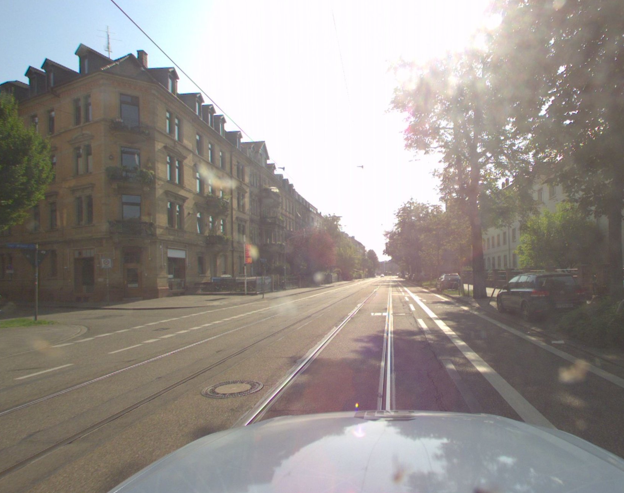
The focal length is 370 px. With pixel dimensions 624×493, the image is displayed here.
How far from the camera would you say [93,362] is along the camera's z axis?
8.13 m

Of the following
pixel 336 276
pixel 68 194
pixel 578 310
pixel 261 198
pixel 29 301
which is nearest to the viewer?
pixel 578 310

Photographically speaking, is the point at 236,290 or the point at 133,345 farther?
the point at 236,290

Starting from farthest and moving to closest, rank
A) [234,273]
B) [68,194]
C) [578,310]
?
[234,273] → [68,194] → [578,310]

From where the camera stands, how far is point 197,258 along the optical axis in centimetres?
3601

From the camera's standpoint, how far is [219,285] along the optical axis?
3461cm

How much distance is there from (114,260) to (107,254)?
56 cm

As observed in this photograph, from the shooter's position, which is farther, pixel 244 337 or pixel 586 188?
pixel 244 337

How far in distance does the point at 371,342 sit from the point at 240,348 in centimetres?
300

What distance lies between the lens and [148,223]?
1152 inches

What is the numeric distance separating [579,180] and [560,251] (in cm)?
1887

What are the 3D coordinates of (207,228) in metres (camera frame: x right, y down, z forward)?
(-9.16, -1.53, 36.49)

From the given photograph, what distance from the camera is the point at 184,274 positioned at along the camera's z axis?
33.1 meters

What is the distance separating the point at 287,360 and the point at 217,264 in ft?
109

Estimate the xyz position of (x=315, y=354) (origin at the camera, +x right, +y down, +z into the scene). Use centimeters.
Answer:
(12, 221, 758)

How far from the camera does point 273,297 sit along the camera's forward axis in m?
30.7

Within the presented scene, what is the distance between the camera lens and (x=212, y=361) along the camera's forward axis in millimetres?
7393

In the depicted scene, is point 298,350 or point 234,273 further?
point 234,273

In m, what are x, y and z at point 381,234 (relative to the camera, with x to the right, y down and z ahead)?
(12.21, -1.90, 61.81)

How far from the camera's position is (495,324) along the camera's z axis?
10649 mm

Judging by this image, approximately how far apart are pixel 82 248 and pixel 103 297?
4090 millimetres

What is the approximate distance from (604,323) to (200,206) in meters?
33.8

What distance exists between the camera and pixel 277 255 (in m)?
51.1
